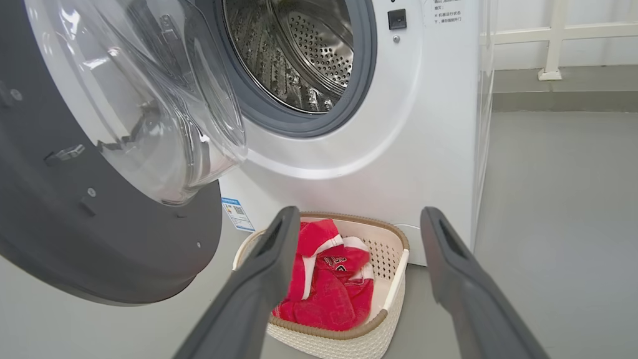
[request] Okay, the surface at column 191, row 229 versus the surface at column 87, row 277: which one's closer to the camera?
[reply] the surface at column 87, row 277
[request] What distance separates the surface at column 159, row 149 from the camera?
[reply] approximately 0.303 meters
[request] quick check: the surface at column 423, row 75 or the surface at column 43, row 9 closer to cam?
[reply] the surface at column 43, row 9
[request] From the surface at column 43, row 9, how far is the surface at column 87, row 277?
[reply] approximately 0.194 meters
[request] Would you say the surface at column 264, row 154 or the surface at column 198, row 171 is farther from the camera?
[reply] the surface at column 264, row 154
